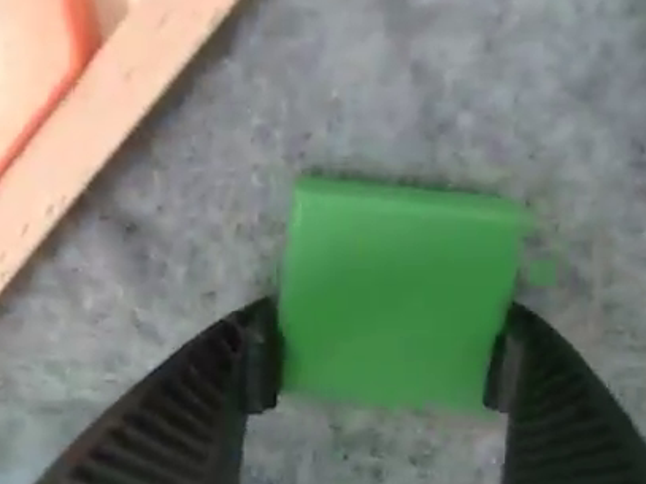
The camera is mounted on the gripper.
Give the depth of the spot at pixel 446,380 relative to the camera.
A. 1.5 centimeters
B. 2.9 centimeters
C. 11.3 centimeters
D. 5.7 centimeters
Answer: C. 11.3 centimeters
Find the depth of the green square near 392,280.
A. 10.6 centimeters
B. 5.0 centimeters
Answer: A. 10.6 centimeters
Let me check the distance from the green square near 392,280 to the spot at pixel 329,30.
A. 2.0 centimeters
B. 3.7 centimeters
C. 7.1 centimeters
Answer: B. 3.7 centimeters
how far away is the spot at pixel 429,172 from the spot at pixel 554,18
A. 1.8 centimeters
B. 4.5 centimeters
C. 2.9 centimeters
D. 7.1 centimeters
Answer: C. 2.9 centimeters
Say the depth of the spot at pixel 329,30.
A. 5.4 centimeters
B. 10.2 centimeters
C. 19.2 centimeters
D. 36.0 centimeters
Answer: B. 10.2 centimeters
